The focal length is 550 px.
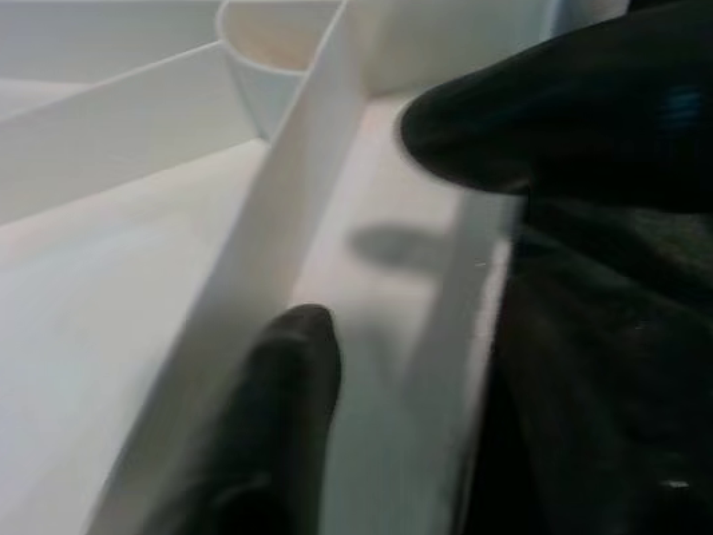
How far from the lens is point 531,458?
0.223 feet

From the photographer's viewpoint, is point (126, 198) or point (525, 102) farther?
point (126, 198)

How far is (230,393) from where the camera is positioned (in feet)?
0.230

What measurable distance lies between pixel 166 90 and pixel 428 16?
0.305 feet

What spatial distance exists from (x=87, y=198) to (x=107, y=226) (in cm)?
2.6

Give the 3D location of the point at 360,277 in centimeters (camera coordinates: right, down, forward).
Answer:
(0.1, 0.3, 14.8)

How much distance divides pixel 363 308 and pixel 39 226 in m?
0.155

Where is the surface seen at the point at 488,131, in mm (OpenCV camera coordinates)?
(22, -22, 89)

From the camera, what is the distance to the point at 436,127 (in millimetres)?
101

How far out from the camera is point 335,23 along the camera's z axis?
0.159 m

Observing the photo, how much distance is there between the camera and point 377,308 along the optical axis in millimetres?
141

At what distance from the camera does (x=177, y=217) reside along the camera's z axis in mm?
192

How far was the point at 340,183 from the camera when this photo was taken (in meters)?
0.169

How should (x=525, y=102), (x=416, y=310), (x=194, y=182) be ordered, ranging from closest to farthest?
1. (x=525, y=102)
2. (x=416, y=310)
3. (x=194, y=182)

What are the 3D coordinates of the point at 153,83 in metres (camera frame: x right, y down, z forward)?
(-0.070, -0.063, 0.185)

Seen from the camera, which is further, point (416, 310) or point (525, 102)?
point (416, 310)

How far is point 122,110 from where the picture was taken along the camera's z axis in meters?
0.195

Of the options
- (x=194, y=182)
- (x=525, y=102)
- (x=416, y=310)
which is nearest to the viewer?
(x=525, y=102)

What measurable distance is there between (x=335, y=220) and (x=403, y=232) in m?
0.021

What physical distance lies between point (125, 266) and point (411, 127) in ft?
0.401

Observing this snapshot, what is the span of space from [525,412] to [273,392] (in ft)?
0.108

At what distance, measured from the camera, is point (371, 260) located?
5.95 inches
